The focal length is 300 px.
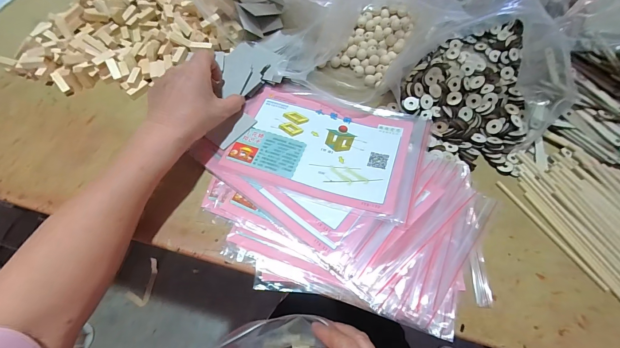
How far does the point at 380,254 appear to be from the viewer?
310 millimetres

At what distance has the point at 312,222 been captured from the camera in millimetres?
334

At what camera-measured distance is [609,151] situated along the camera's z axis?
14.69 inches

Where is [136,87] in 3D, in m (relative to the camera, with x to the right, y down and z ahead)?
(-0.241, -0.120, 0.417)

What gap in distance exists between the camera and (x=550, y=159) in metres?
0.38

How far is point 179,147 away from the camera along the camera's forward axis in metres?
0.31

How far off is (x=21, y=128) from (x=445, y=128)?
1.827 feet

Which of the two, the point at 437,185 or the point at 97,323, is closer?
the point at 437,185

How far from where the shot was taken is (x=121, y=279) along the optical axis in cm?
99.5

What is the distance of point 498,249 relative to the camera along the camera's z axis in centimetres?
33.9

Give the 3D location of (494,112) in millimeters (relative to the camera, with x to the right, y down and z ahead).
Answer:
(242, -81, 393)

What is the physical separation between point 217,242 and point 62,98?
12.44 inches

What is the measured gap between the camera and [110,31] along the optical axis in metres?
0.46

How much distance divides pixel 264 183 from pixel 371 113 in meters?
0.18

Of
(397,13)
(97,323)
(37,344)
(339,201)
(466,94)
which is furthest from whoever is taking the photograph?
(97,323)

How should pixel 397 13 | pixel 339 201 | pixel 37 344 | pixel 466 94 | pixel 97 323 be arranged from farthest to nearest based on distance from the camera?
pixel 97 323 → pixel 397 13 → pixel 466 94 → pixel 339 201 → pixel 37 344

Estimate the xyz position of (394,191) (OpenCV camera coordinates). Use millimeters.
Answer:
(95, 20, 338)

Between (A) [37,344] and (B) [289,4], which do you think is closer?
(A) [37,344]

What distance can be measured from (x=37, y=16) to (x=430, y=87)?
25.33 inches

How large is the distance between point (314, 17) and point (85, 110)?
13.32 inches

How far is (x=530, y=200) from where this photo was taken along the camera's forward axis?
1.188 feet

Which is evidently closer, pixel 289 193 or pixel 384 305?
pixel 384 305

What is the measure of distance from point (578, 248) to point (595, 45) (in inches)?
10.36
